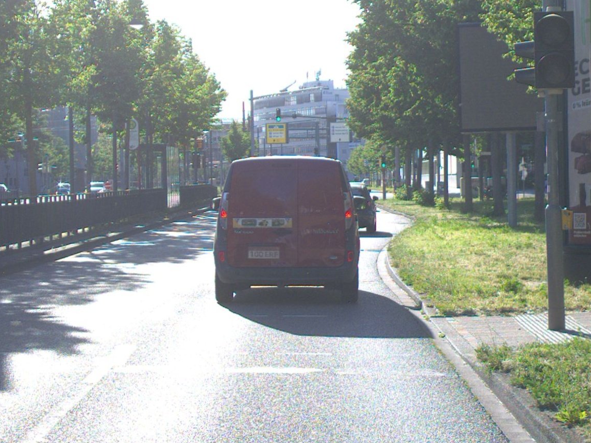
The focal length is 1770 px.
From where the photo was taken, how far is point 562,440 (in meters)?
10.1

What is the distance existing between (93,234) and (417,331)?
971 inches

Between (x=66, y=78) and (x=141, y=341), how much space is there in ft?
72.9

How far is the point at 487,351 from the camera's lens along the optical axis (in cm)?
1623

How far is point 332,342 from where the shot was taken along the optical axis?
17.1 meters

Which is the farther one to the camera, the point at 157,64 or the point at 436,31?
the point at 436,31

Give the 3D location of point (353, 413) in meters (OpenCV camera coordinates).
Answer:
(0.40, 1.30, 12.04)

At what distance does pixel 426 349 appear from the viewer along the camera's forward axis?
54.3ft

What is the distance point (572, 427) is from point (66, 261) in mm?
23124

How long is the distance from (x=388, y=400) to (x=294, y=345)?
13.4 ft

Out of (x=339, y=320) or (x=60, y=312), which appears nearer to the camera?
(x=339, y=320)

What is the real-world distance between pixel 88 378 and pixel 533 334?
18.0ft

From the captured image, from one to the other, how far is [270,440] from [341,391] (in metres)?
2.50

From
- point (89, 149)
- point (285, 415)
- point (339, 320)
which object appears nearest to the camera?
point (285, 415)

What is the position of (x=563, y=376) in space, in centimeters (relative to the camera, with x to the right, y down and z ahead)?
(194, 111, 1277)

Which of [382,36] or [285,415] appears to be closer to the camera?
[285,415]

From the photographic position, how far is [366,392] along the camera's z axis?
43.3 ft

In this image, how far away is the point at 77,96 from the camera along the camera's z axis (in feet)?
134

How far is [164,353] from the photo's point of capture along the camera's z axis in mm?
16112

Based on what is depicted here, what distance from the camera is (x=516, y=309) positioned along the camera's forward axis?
20377mm

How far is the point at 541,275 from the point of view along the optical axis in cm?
2610

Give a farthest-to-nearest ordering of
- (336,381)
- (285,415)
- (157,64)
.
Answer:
(157,64) → (336,381) → (285,415)

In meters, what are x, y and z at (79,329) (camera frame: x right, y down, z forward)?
(-2.26, 1.12, 18.53)
